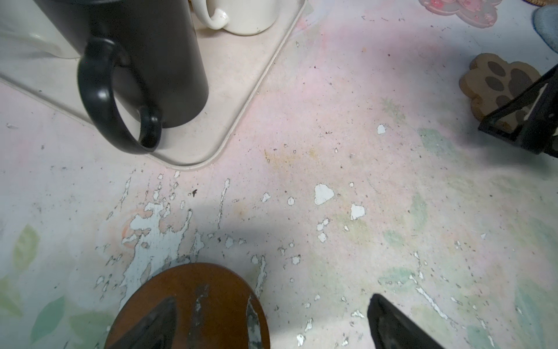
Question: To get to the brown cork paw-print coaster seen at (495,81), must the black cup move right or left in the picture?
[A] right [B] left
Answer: [A] right

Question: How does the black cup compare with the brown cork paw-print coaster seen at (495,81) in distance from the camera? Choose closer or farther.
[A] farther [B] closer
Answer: [B] closer

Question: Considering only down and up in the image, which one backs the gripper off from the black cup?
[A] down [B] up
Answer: [A] down

